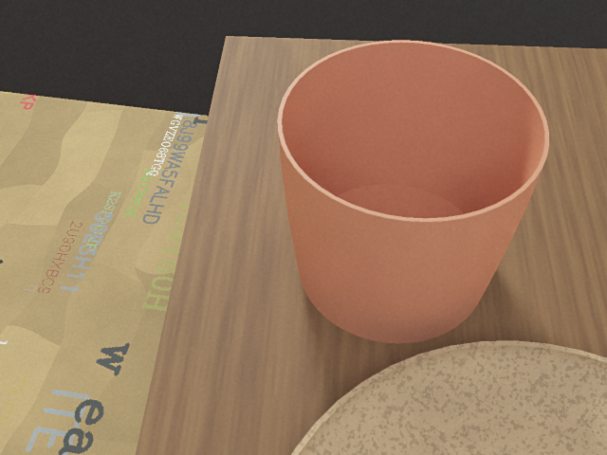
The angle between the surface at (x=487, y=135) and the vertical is 4 deg.
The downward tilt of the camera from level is 49 deg.
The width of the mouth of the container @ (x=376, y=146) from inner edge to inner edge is 0.091 m.
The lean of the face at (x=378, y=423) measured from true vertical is 73 deg.
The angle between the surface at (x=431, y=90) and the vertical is 4 deg.
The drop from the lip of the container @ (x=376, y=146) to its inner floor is 0.073 m.
